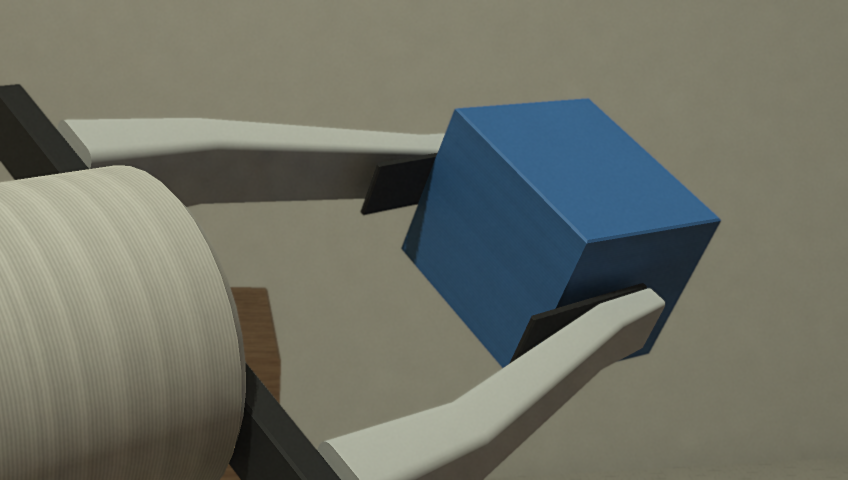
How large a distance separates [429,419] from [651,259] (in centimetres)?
7.8

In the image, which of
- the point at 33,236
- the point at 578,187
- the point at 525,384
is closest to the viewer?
the point at 33,236

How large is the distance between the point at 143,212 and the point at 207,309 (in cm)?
1.9

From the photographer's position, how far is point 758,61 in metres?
3.480

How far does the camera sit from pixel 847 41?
354.7 cm

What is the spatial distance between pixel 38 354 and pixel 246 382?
0.135 ft

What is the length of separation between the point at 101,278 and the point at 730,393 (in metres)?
3.558

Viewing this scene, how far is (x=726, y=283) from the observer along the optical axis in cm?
356.3

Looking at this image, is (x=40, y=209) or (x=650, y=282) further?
(x=650, y=282)

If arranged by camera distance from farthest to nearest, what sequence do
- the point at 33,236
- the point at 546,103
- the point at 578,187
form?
1. the point at 546,103
2. the point at 578,187
3. the point at 33,236

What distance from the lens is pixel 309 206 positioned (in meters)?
3.194

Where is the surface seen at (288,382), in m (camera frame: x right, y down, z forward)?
(-0.327, 0.344, 3.252)

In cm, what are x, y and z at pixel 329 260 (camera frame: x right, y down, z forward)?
(-22.6, 4.9, 323.1)

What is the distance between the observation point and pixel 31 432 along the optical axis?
0.187 metres

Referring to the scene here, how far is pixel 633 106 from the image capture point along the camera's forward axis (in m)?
3.398

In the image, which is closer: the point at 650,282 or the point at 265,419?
the point at 265,419

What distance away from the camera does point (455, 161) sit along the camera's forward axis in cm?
29.1

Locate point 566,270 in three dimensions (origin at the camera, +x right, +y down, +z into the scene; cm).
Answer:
(2.8, 0.6, 26.8)

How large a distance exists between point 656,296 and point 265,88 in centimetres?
289.0

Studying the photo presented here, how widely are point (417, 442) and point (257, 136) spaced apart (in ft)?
0.286

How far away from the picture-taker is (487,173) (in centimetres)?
28.3

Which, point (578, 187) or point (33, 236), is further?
point (578, 187)

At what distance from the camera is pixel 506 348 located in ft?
0.935
